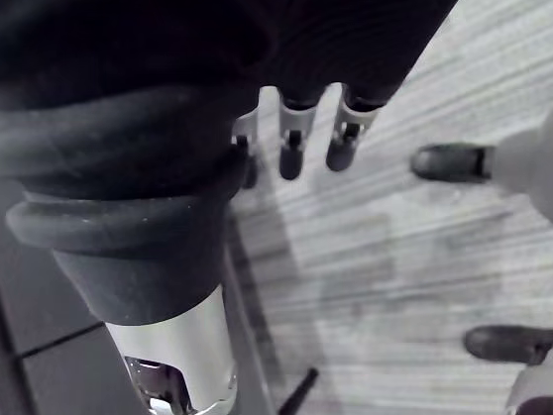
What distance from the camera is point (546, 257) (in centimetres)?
50.0

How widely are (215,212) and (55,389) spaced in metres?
0.381

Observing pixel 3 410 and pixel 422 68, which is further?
pixel 422 68

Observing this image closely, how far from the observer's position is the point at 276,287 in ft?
2.518

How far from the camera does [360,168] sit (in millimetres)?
619

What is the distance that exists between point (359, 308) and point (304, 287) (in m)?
0.134

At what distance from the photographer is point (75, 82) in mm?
41

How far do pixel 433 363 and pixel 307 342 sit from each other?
0.280m

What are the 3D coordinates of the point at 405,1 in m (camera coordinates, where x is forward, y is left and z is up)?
(0.064, -0.028, 0.044)

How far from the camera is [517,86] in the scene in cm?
49.0

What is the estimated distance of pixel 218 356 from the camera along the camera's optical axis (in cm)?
8.5

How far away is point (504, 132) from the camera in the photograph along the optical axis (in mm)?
503

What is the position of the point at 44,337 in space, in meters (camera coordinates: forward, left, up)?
(0.309, 0.251, -0.140)

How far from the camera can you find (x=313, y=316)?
72.7 centimetres

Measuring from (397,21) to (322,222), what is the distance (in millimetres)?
614

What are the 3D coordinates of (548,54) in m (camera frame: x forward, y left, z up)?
(0.469, -0.429, 0.240)

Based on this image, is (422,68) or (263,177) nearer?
(422,68)

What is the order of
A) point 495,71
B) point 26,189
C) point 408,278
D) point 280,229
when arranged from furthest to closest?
point 280,229 > point 408,278 > point 495,71 > point 26,189

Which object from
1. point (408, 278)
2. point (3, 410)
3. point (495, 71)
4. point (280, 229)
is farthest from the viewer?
point (280, 229)

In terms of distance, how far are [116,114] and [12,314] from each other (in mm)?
371

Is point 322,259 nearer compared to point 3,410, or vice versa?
point 3,410

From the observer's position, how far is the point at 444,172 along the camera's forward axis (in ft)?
1.780
